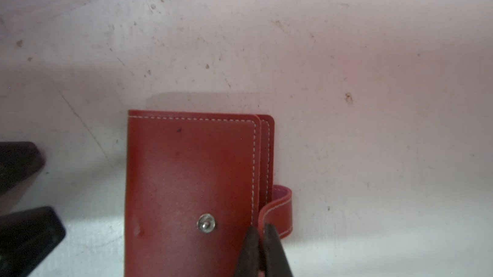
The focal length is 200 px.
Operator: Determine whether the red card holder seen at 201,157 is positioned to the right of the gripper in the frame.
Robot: No.
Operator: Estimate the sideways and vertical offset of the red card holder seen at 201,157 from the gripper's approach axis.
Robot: The gripper should go 2.7 cm left and 2.5 cm up.
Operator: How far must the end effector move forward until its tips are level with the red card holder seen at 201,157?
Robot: I'd say 2.3 cm.
